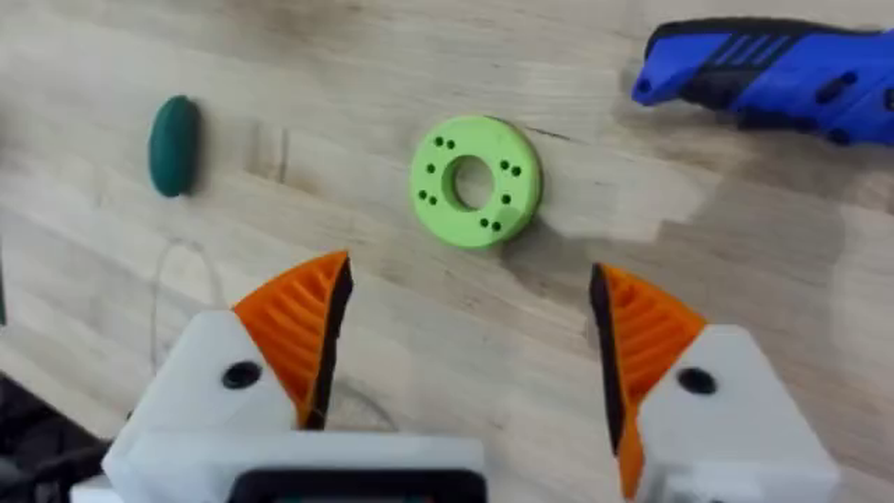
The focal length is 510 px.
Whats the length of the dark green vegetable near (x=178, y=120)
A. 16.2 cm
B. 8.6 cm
B.
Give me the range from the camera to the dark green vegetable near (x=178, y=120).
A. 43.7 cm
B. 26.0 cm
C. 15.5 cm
A.
